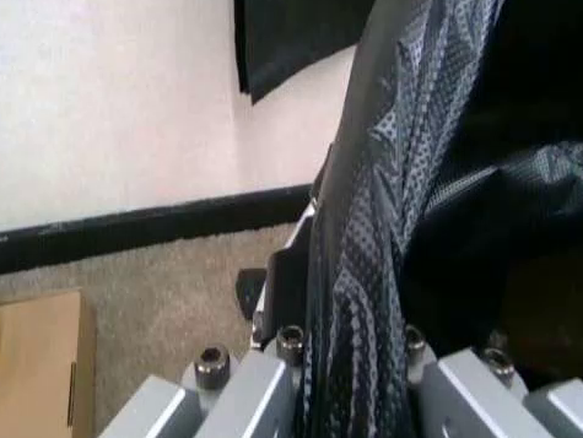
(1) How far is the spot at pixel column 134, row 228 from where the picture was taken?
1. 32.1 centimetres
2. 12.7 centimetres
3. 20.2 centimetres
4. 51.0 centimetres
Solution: 4.
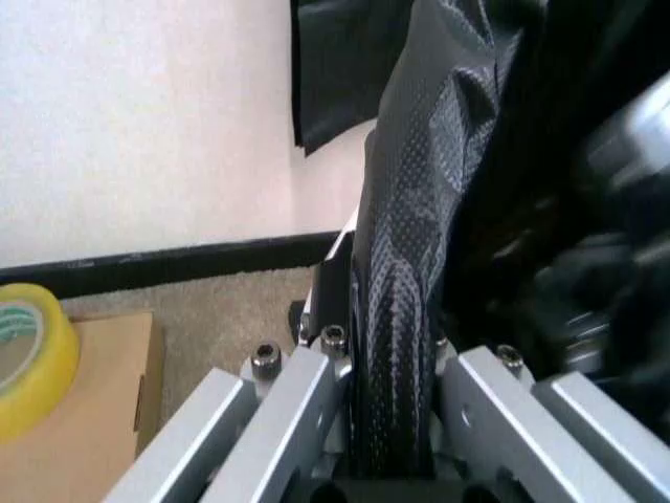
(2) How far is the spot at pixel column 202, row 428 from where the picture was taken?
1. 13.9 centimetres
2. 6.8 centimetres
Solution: 2.
